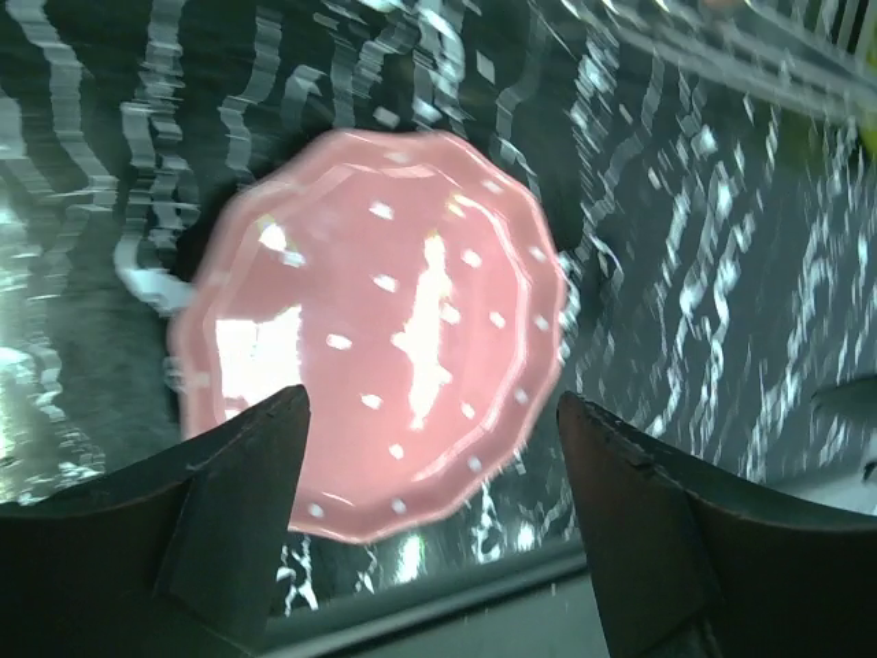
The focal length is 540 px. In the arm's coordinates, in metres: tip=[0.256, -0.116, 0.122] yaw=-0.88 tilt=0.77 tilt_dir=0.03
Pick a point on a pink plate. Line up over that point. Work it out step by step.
Pink plate: pixel (385, 274)
Going straight down, the gripper lands at: (313, 318)
Gap right in the image ≈ 0.035 m
Gap up in the image ≈ 0.017 m
Image right, in the arm's axes = (cos(yaw), sin(yaw)) = (cos(-0.88), sin(-0.88)) = (0.637, -0.771)
Image up, in the arm's axes = (-sin(yaw), cos(yaw)) = (0.771, 0.637)
Move = gap right × image right + gap up × image up = 0.035 × (0.637, -0.771) + 0.017 × (0.771, 0.637) = (0.035, -0.016) m
Goal = tip + move = (0.256, -0.116) + (0.035, -0.016) = (0.291, -0.132) m
Distance to move = √(0.035² + (-0.016)²) = 0.038 m
Lined up to begin with (within 0.02 m)? 0.038 ≥ 0.02, so no
